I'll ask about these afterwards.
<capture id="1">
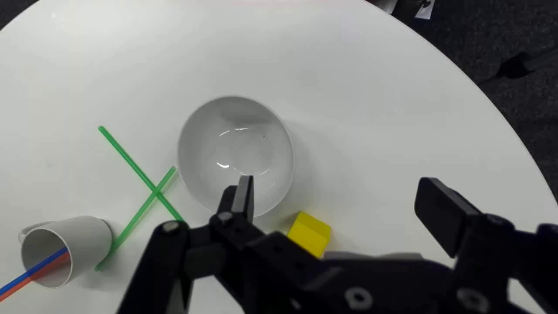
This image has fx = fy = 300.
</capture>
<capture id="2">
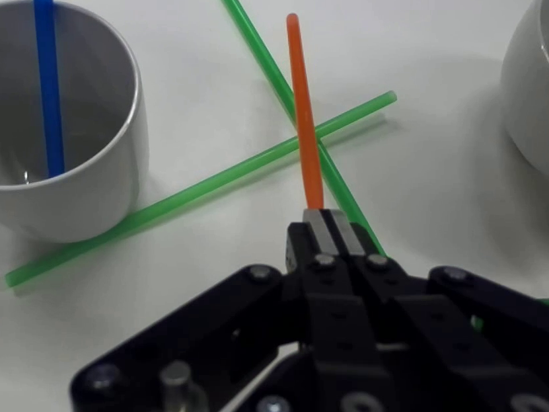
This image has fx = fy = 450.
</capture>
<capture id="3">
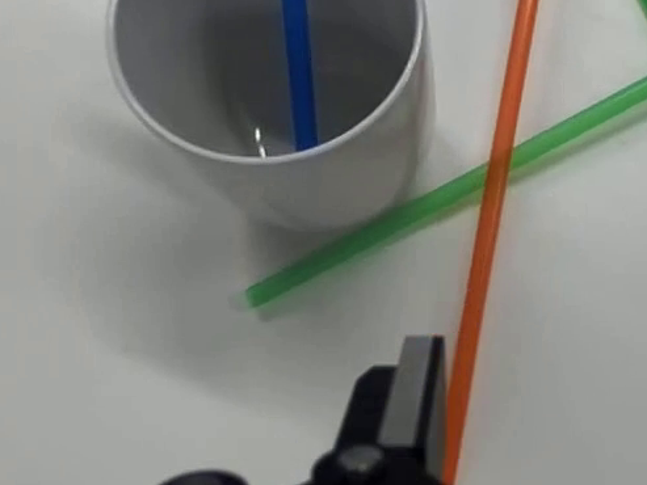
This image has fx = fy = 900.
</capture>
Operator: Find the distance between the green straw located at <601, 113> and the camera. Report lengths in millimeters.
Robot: Looks like 335 mm.
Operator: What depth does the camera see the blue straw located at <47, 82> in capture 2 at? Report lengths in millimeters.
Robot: 193 mm from the camera.
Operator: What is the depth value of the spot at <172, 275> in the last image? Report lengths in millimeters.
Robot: Approximately 359 mm.
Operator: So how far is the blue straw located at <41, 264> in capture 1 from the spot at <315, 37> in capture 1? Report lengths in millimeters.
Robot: 519 mm or so.
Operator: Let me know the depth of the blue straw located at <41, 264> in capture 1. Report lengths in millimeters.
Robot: Estimated at 445 mm.
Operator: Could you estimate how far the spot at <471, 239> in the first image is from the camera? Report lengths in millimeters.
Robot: About 96 mm from the camera.
